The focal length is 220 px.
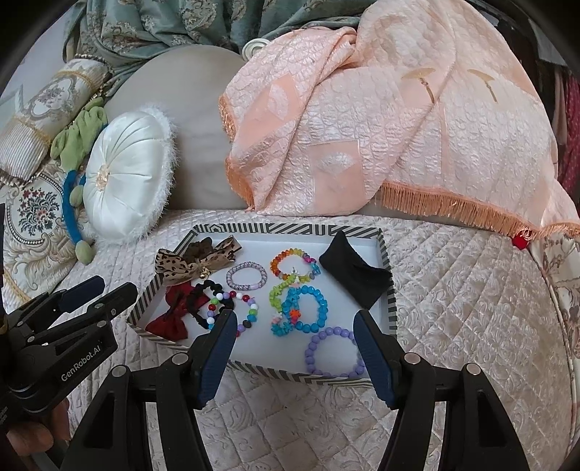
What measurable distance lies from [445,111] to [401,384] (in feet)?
1.358

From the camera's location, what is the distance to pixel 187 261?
33.2 centimetres

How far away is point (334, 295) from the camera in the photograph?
0.922 ft

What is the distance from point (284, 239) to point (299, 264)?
62 millimetres

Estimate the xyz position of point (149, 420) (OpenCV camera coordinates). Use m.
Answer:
(-0.162, 0.185, 0.163)

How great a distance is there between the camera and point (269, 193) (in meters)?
0.452

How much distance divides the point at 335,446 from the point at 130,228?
560 millimetres

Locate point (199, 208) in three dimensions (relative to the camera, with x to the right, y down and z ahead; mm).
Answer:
(-260, -136, 578)

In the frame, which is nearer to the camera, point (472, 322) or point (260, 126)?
point (472, 322)

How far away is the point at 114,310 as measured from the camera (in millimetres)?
122

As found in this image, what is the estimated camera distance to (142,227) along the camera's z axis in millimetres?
436

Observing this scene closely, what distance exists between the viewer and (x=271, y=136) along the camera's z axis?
36.4cm

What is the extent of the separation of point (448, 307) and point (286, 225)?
0.887 feet

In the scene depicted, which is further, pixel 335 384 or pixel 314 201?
pixel 314 201

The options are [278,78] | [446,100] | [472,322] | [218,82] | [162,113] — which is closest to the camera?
[472,322]

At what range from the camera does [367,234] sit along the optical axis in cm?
33.0

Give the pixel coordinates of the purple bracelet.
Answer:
(335, 353)

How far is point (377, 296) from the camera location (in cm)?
24.5
